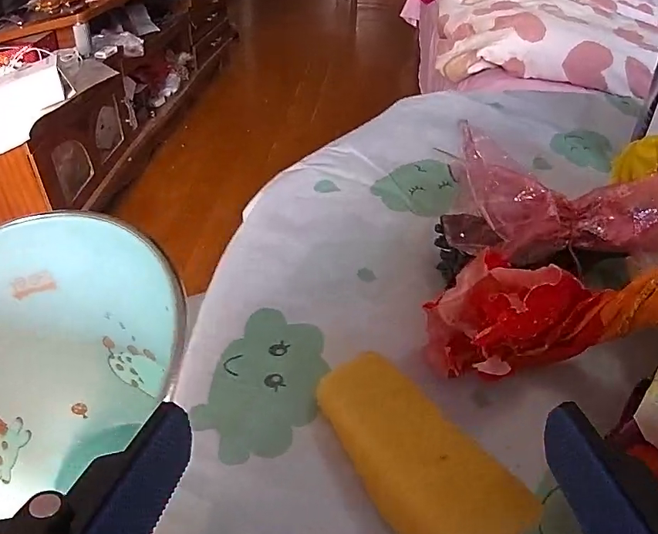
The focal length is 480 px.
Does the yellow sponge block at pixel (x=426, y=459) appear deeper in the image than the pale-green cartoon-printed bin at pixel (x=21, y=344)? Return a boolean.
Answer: False
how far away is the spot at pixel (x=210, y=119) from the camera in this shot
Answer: About 64.4 inches.
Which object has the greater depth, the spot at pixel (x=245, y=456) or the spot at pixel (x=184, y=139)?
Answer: The spot at pixel (x=184, y=139).
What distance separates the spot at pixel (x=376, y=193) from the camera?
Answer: About 10.1 inches.
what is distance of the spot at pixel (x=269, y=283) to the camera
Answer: About 8.3 inches.
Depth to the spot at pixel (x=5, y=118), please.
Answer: About 30.9 inches.
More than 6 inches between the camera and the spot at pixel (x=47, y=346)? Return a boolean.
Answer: True
